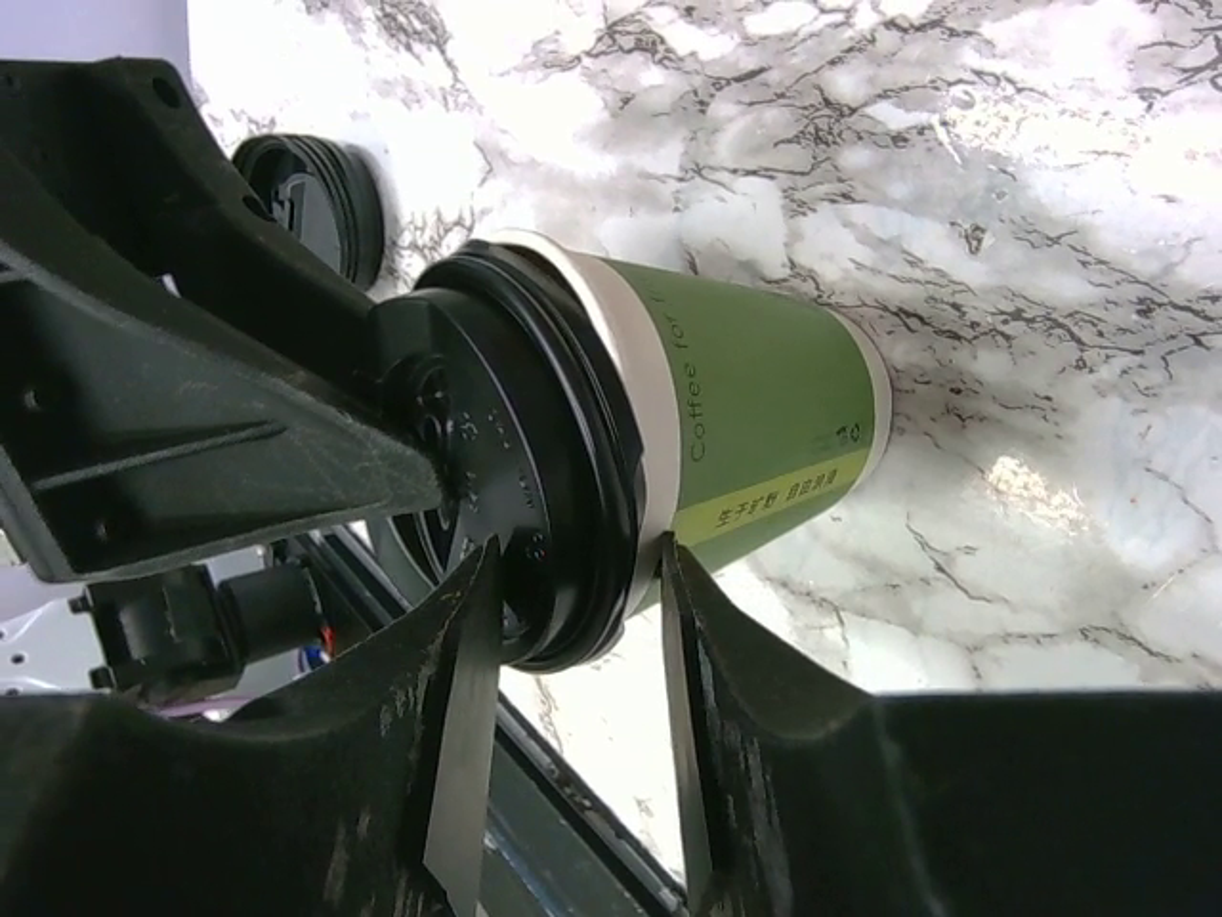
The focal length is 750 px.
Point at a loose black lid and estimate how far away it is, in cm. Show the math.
Pixel: (316, 201)
Opposite edges: (262, 138), (385, 244)
Span in pixels = sqrt((385 - 262)^2 + (244 - 138)^2) = 162 px
True span ≈ 7.9 cm
Distance from the camera = focal length * true span / span in pixels = 750 * 7.9 / 162 = 36.6 cm
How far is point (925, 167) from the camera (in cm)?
19.1
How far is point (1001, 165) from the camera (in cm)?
17.8
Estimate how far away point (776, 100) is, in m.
0.218
